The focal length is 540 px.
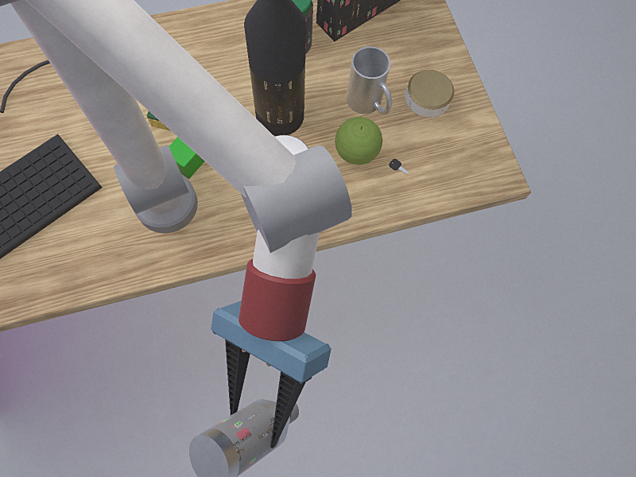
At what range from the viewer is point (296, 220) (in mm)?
482

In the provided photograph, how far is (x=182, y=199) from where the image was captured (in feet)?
2.877

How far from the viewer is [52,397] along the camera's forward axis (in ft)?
4.926

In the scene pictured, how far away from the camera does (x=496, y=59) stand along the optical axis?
195.3cm

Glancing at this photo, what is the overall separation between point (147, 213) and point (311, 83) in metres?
0.389

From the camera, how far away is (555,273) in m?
1.683

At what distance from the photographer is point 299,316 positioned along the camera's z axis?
1.729ft

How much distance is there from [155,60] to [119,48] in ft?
0.092

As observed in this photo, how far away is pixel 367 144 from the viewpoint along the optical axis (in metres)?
0.887

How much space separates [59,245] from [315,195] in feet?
1.911

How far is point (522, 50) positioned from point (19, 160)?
1738mm

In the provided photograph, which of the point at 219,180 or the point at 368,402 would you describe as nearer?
the point at 219,180

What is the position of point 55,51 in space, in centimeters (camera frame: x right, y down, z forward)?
(-24.3, -17.3, 49.6)

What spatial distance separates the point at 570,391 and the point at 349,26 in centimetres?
121.1

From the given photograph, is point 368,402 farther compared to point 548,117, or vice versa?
point 548,117

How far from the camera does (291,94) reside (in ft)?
2.800

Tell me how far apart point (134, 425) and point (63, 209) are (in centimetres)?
82.9

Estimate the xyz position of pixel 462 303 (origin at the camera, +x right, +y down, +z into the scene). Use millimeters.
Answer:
(441, 198, 1638)

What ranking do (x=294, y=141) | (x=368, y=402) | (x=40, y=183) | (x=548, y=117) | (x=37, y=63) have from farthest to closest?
(x=548, y=117)
(x=368, y=402)
(x=37, y=63)
(x=40, y=183)
(x=294, y=141)

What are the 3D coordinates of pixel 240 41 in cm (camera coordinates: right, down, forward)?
(-14.9, -37.8, 103.0)

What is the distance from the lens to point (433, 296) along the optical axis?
1.642 meters

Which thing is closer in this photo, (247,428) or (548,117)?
(247,428)

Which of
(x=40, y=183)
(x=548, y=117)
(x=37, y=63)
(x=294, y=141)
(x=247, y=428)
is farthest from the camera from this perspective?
(x=548, y=117)
